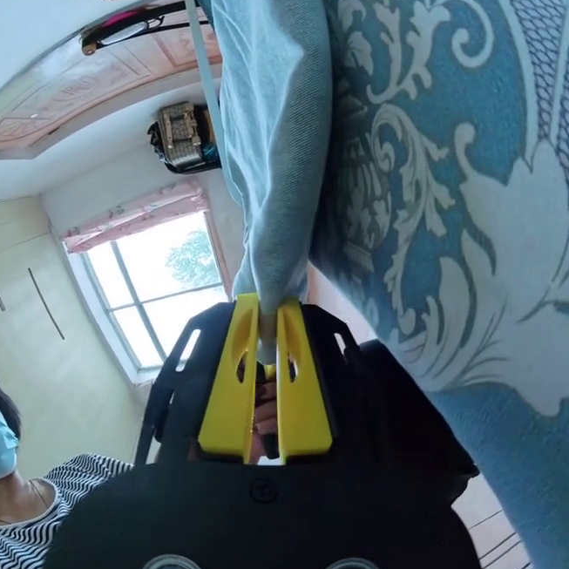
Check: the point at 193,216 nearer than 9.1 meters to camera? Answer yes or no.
yes

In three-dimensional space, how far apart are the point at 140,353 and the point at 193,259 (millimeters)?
2806 millimeters

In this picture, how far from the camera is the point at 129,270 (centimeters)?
409.0 centimeters

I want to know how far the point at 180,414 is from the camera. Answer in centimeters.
6.1 centimeters

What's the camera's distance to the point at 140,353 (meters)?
4.978 meters

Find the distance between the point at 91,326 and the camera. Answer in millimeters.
3952 millimeters

